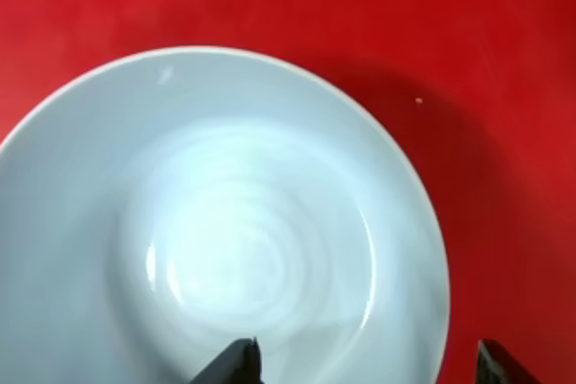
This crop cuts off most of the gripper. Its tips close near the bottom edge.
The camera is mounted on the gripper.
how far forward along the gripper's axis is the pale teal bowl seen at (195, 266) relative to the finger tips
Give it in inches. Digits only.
2.7
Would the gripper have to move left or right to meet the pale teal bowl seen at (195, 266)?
left
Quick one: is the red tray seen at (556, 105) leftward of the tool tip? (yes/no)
no
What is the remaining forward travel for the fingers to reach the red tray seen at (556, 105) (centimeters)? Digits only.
9.8
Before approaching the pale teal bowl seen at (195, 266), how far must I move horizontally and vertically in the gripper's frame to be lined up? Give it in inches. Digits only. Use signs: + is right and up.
-2.1, -1.1
